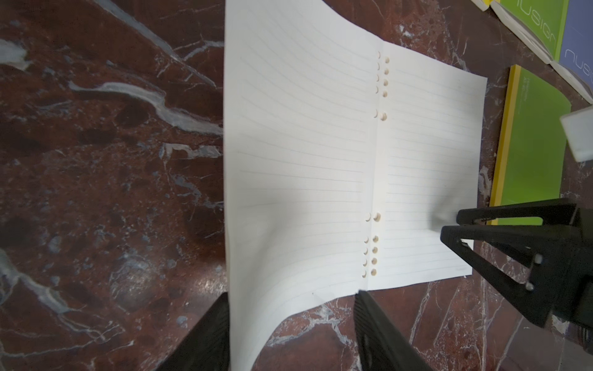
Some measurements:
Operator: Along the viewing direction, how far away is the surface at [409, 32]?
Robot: 199 mm
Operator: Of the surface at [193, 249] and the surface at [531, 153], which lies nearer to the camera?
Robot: the surface at [193, 249]
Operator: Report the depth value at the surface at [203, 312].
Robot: 144 mm
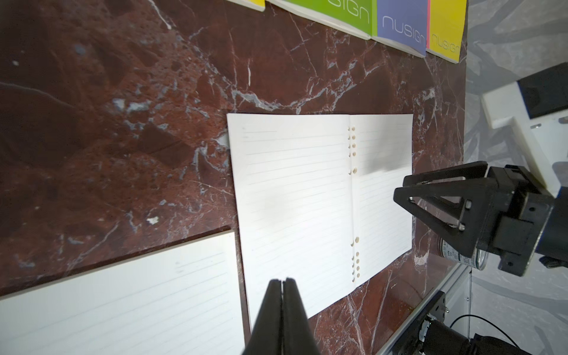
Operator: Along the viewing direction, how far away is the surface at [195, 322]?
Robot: 154 mm
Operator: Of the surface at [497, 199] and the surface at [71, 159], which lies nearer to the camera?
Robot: the surface at [71, 159]
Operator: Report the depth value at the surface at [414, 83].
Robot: 322 mm
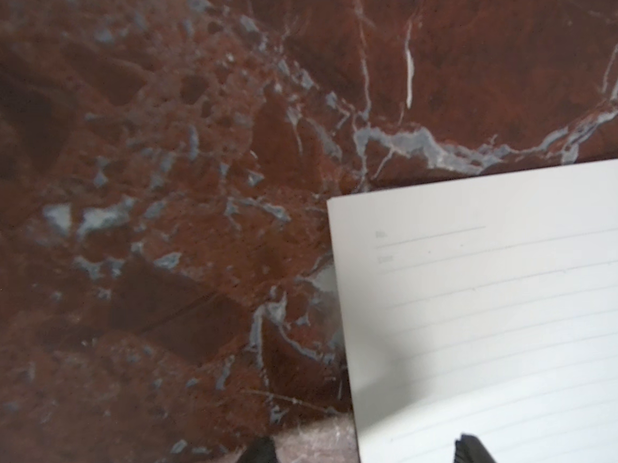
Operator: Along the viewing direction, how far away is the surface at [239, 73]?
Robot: 95 mm
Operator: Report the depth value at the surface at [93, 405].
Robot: 102 mm
